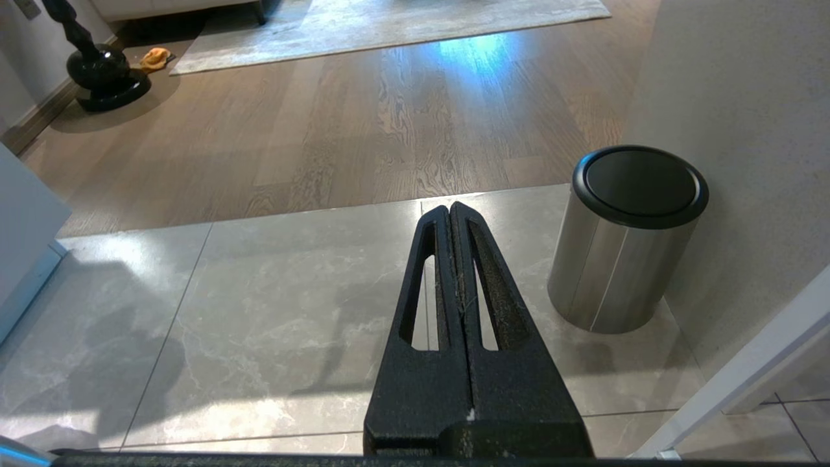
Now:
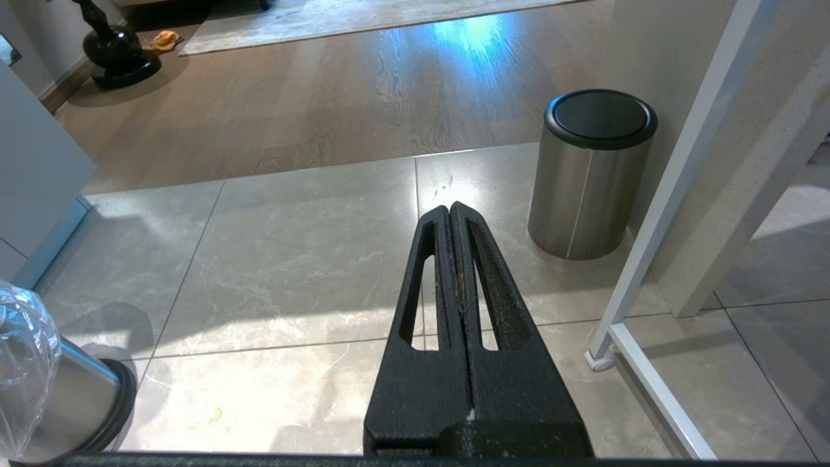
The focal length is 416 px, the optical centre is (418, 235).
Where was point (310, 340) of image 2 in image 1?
[303, 429]
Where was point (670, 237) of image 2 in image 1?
[717, 320]
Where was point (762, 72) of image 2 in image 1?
out of view
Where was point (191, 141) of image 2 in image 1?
[178, 176]
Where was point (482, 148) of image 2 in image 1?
[494, 190]
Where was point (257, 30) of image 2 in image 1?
[253, 48]
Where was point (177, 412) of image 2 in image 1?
out of view
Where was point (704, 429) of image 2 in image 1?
out of view
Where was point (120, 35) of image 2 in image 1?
[107, 55]
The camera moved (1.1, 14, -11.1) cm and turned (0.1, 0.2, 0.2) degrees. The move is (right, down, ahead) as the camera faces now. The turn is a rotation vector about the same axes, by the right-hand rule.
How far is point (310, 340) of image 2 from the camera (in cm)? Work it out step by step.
Match in image 1: (303, 429)
Lens distortion: small
Corrected for the turn = (303, 429) rotated by (-0.1, -0.2, -0.2) degrees = (302, 430)
Shift in y = 430 - 340 = 90 px
Pixels from centre = 430 - 235 = 195 px
Depth = (focal length · move down - pixels from centre · move ahead) / shift = (416 · 14 - 195 · (-11.1)) / 90 = (5824 - (-2164.5)) / 90 = 7988.5 / 90 = 88.8 cm
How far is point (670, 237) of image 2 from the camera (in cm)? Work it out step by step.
Match in image 1: (717, 320)
Lens distortion: small
Corrected for the turn = (717, 320) rotated by (-0.1, -0.2, -0.2) degrees = (715, 320)
Shift in y = 320 - 237 = 83 px
Pixels from centre = 320 - 235 = 85 px
Depth = (focal length · move down - pixels from centre · move ahead) / shift = (416 · 14 - 85 · (-11.1)) / 83 = (5824 - (-943.5)) / 83 = 6767.5 / 83 = 81.5 cm
